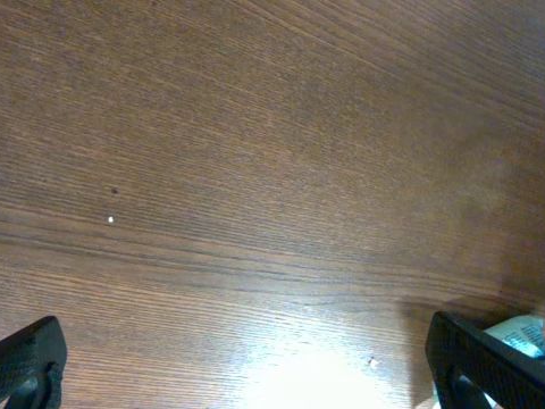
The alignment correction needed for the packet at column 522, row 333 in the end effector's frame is 229 mm to the right and 157 mm down.
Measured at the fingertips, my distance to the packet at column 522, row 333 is 318 mm.
